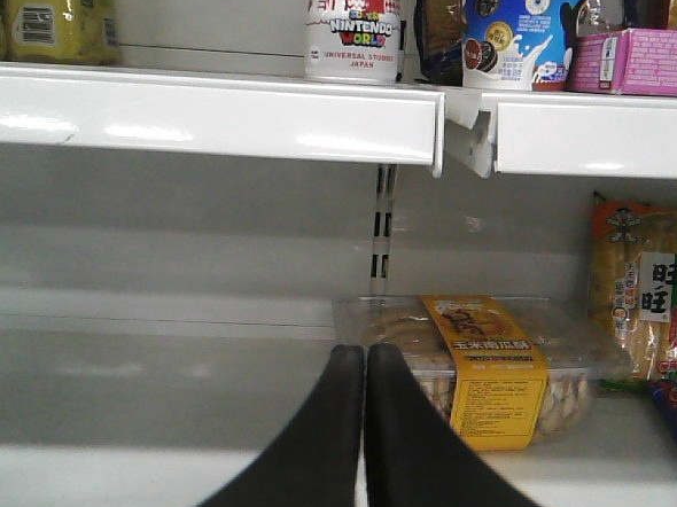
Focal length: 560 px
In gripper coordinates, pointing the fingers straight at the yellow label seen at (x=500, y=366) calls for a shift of 11 centimeters to the right and 18 centimeters down.
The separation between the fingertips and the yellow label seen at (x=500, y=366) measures 34 centimeters.
